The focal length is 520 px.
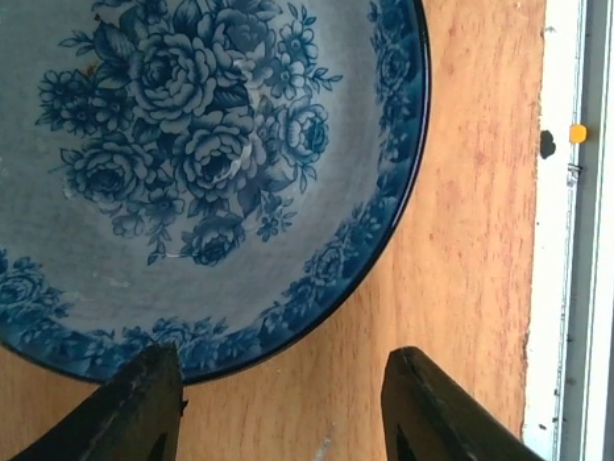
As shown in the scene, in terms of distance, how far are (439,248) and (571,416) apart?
0.06m

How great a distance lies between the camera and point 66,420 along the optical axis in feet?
0.21

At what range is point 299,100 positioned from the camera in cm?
13.3

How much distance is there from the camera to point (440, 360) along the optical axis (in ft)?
0.50

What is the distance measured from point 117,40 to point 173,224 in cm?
5.4

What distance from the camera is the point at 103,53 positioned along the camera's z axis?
13.8 cm

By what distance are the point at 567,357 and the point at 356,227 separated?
0.09 m

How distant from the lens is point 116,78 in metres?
0.14

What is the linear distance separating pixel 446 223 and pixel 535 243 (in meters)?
0.02

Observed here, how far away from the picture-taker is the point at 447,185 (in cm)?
14.6

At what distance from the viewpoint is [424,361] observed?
0.09 meters

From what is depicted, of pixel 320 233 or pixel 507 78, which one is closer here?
pixel 320 233

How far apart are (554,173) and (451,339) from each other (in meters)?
0.06

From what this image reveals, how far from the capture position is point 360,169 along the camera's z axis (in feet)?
0.37

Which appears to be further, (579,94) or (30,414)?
(30,414)

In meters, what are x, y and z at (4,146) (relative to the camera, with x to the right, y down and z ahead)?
(-0.079, -0.022, 0.128)

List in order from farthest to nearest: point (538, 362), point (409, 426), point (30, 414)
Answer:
point (30, 414)
point (538, 362)
point (409, 426)

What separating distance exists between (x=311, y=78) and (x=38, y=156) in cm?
7.7

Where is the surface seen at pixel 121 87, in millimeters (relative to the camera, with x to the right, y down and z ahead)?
(-53, -41, 141)

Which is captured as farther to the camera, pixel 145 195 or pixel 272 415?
pixel 272 415

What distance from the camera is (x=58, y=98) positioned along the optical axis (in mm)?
137

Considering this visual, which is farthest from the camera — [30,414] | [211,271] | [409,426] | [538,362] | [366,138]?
[30,414]

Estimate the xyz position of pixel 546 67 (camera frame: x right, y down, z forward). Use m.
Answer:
(0.064, -0.044, 0.139)
